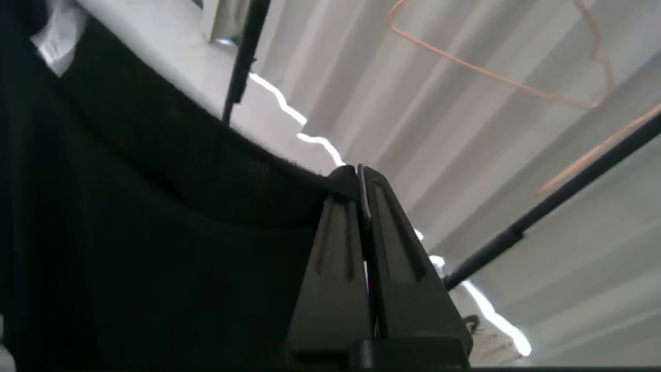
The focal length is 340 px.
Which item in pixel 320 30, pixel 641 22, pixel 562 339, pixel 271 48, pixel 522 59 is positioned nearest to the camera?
pixel 641 22

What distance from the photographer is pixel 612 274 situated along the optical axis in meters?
1.086

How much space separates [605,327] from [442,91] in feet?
3.291

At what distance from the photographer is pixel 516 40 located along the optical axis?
1037mm

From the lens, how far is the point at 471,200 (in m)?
1.275

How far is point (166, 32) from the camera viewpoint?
5.745 ft

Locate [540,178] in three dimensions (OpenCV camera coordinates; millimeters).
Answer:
(708, -29, 1097)

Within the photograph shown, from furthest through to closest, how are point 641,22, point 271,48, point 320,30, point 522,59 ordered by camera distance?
point 271,48 → point 320,30 → point 522,59 → point 641,22

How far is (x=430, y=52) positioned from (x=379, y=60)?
219 millimetres

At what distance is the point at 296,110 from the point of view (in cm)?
174.6

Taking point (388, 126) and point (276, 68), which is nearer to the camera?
point (388, 126)

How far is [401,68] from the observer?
4.318 feet

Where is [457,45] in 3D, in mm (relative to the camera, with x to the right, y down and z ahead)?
(451, -491, 1155)

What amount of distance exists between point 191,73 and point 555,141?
155.9cm

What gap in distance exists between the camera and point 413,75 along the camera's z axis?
1.295 m

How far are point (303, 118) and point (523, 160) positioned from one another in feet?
3.380

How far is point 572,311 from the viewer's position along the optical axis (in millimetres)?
1203

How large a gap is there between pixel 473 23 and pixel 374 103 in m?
0.486

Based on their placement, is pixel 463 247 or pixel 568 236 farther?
pixel 463 247

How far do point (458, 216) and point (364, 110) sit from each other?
1.991 ft

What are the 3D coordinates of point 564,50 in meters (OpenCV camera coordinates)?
(0.698, -0.403, 0.967)

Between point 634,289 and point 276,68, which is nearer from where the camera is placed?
point 634,289

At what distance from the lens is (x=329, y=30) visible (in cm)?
145.3
